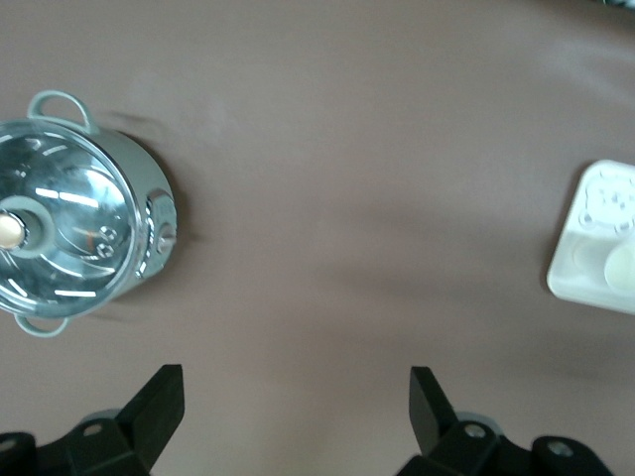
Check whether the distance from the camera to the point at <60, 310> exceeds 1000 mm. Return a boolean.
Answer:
False
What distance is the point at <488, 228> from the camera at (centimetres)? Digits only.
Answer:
61
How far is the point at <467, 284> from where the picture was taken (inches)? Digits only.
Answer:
25
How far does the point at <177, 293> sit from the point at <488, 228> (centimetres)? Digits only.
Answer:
51
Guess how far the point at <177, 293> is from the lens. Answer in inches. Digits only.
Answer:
24
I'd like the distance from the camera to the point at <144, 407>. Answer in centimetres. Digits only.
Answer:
12
